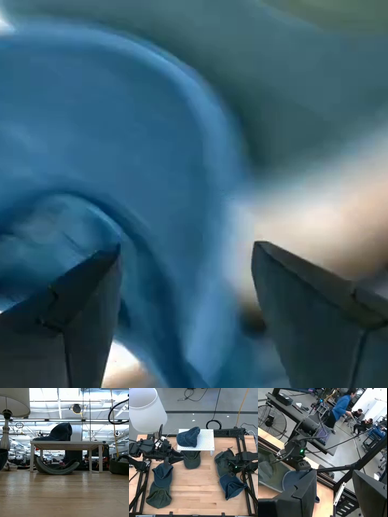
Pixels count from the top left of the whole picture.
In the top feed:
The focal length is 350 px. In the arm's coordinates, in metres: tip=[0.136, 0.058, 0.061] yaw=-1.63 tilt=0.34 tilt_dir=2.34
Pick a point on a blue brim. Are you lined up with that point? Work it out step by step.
Blue brim: at (65, 162)
Where the gripper would land: (202, 183)
Gap right in the picture ≈ -0.062 m
Gap up in the picture ≈ 0.000 m
Picture right, in the arm's axes = (cos(yaw), sin(yaw)) = (cos(-1.63), sin(-1.63)) = (-0.059, -0.998)
Picture up, in the arm's axes = (-sin(yaw), cos(yaw)) = (0.998, -0.059)
Move = gap right * picture right + gap up * picture up = -0.062 * (-0.059, -0.998) + 0.000 * (0.998, -0.059) = (0.004, 0.062) m
Goal = tip + move = (0.136, 0.058) + (0.004, 0.062) = (0.140, 0.120) m
Length of the move = sqrt(0.004^2 + 0.062^2) = 0.062 m
Lined up (within 0.02 m)? 0.062 >= 0.02, so no
